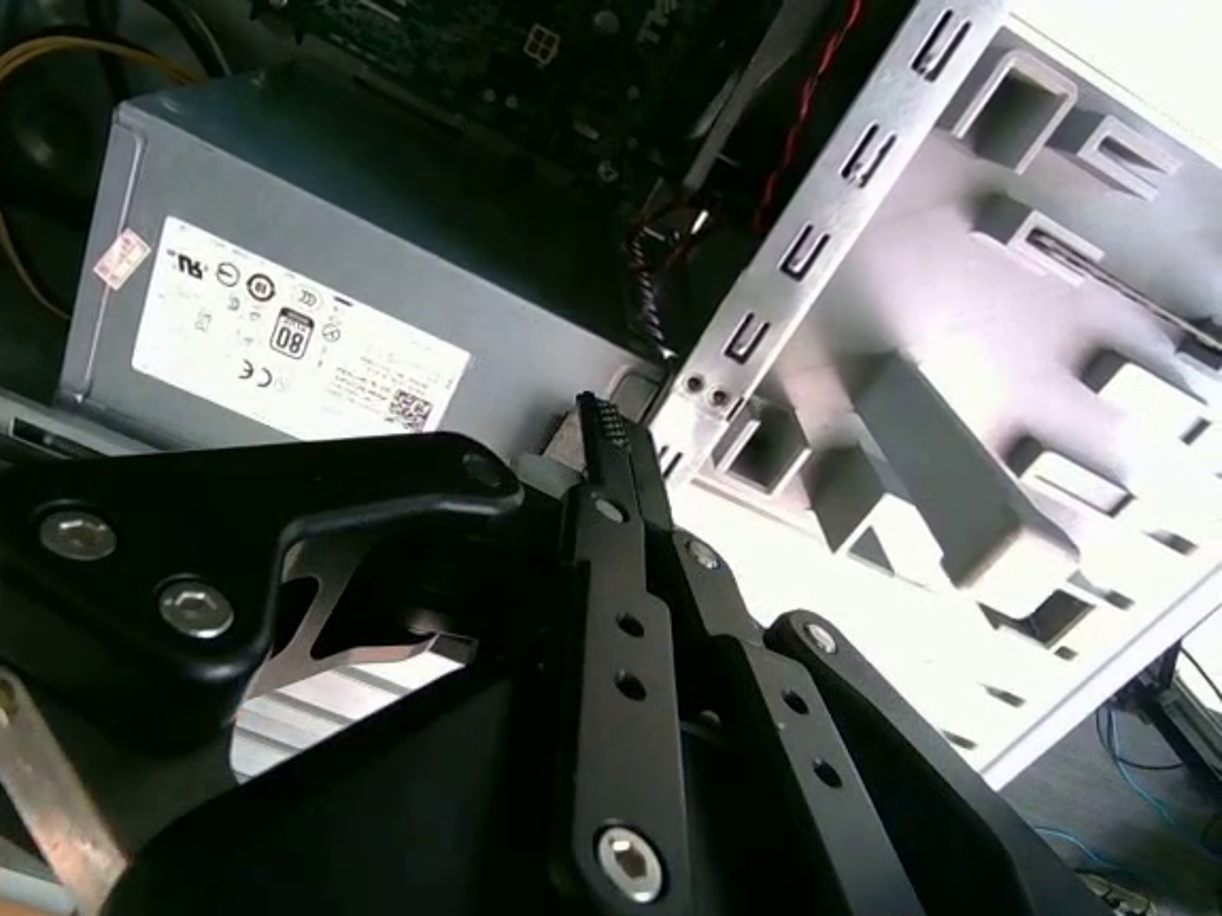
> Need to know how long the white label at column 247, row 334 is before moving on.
0.077 metres
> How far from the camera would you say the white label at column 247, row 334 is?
0.209 metres
